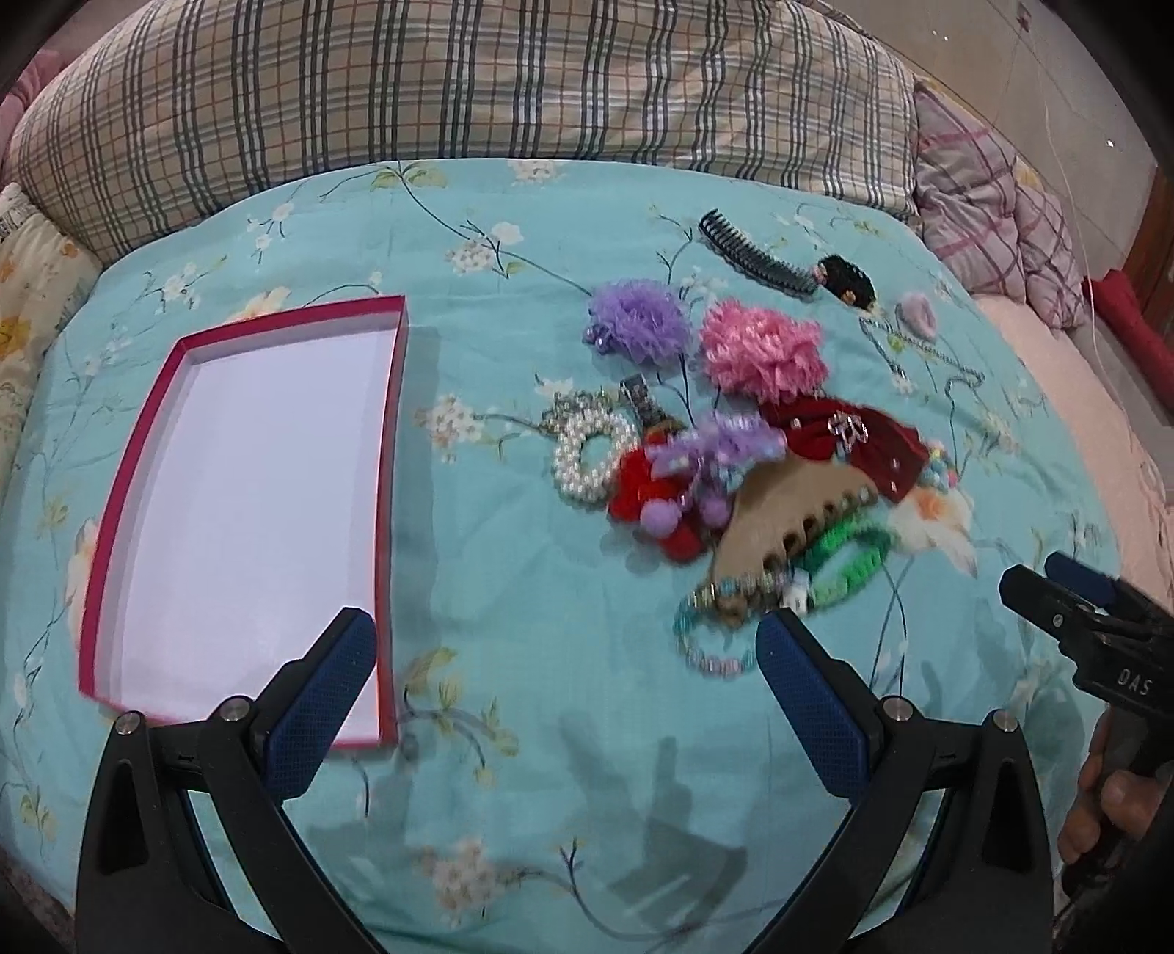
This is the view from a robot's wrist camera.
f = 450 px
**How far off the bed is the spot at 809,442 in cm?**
About 3.6 cm.

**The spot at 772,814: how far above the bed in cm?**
About 2.7 cm.

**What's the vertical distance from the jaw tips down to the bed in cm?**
About 8.8 cm.

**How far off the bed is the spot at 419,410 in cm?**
About 0.0 cm.

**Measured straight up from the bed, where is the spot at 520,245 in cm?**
About 2.6 cm.

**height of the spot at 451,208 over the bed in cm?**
About 4.4 cm.

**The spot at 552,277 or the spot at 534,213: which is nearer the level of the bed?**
The spot at 552,277.

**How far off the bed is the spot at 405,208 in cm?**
About 4.7 cm.

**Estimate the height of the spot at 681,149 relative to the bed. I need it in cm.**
About 9.5 cm.

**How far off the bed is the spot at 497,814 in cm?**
About 0.0 cm.

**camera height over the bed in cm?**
About 21.5 cm.

